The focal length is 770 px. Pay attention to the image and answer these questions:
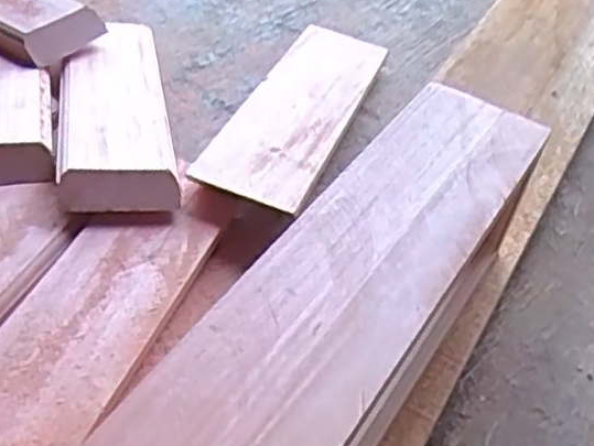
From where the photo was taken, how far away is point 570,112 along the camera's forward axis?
916mm

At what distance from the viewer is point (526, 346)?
2.301 feet

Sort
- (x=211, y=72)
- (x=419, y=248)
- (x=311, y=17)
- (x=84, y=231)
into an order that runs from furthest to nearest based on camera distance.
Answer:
1. (x=311, y=17)
2. (x=211, y=72)
3. (x=84, y=231)
4. (x=419, y=248)

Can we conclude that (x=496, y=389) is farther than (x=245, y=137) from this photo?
No

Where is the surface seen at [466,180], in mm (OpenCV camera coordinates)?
(126, -32, 574)

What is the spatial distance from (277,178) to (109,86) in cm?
23.0

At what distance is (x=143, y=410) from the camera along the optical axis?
1.333 ft

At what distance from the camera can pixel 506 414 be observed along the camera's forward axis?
0.649 meters

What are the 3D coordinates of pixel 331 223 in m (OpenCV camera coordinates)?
(0.023, 0.000, 0.525)

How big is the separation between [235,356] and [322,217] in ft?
0.429

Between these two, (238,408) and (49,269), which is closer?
(238,408)

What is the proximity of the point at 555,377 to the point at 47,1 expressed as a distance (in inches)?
26.39

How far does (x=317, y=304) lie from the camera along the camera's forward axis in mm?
473

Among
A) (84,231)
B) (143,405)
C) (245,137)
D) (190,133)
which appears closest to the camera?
(143,405)

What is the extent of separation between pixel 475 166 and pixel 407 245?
10.8 centimetres

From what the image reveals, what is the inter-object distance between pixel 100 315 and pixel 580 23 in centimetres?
80.2

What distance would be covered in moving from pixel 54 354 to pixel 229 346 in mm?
220

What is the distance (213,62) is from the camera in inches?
38.94

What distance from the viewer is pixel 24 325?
61.4 centimetres

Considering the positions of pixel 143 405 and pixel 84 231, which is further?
pixel 84 231

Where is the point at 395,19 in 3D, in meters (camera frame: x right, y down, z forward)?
(0.143, -0.297, 1.126)

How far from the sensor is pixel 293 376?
1.413ft

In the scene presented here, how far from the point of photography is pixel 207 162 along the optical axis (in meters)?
0.756
